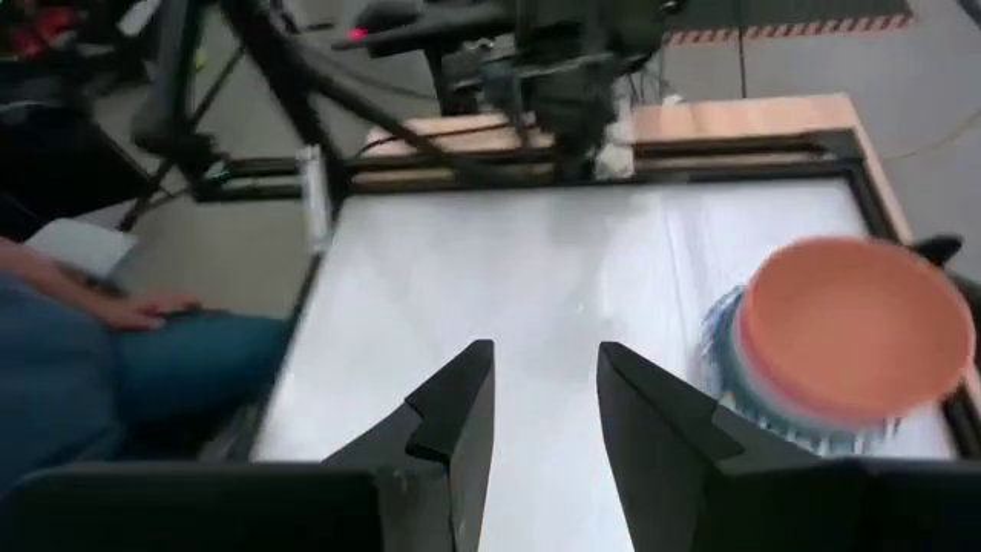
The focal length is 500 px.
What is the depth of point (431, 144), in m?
0.732
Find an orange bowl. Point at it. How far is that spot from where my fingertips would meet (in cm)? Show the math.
Where the fingertips would meet: at (545, 360), depth ≈ 10.9 cm
Orange bowl: at (856, 315), depth ≈ 43.3 cm
Forward = object depth - fingertip depth = 43.3 - 10.9 = 32.4 cm
Right of the fingertips ≈ 30.6 cm
Down from the fingertips ≈ 1.6 cm
Distance = √(forward² + right² + down²) = √(32.4² + 30.6² + 1.6²) = 44.6 cm
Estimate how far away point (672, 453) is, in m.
0.074
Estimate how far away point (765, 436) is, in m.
0.064
